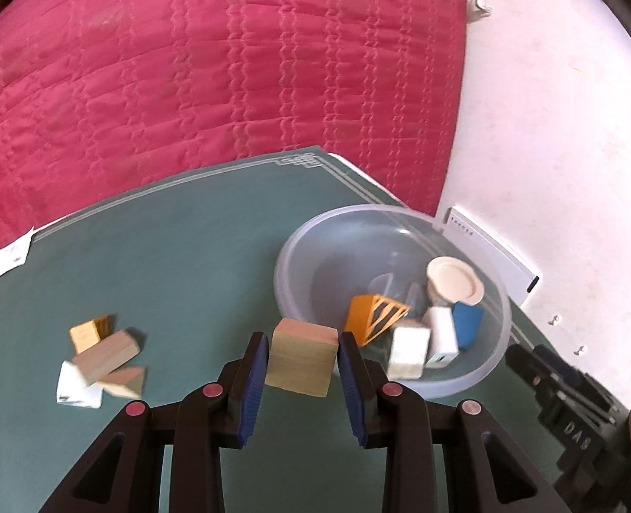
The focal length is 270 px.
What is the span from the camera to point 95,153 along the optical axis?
13.50 inches

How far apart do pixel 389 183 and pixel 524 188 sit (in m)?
0.431

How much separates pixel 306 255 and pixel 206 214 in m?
0.177

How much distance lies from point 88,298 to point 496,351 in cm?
41.3

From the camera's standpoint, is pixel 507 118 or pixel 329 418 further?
pixel 507 118

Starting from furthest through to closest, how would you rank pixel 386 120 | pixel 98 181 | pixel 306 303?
pixel 386 120 > pixel 98 181 > pixel 306 303

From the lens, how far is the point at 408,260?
291mm

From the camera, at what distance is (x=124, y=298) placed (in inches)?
8.97

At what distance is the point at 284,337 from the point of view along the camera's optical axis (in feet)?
0.356

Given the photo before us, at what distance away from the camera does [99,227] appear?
0.320 m

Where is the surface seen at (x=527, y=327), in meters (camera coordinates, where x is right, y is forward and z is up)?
(0.244, 0.225, -0.077)

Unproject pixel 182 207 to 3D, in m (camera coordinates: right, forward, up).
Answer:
(-0.198, 0.360, 0.076)

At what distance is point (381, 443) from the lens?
0.198ft

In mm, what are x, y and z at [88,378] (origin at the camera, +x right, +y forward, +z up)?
(-175, 132, -92)

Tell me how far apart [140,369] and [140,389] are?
19 millimetres

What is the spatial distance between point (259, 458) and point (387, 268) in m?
0.219

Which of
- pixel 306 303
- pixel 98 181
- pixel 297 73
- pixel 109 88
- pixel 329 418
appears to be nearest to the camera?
pixel 329 418

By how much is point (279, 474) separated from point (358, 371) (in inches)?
4.70

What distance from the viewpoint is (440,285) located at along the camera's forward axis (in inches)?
9.28

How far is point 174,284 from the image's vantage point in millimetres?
249

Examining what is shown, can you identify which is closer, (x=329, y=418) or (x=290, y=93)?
(x=329, y=418)

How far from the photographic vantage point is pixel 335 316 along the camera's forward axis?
0.755 feet

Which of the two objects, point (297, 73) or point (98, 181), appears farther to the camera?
point (297, 73)
